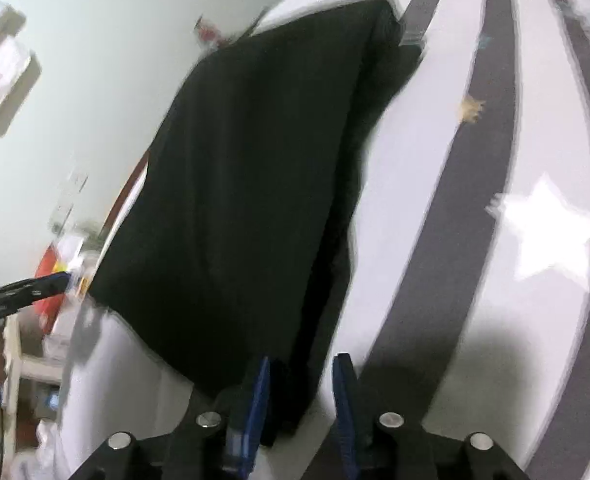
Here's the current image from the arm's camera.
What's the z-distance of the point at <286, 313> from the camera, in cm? Depth: 15.7 cm.
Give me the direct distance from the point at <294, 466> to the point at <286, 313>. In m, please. It's about 0.086 m.
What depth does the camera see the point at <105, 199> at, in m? 1.393 m or so.
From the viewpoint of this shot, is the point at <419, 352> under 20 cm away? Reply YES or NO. YES
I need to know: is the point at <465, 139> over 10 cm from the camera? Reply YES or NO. YES
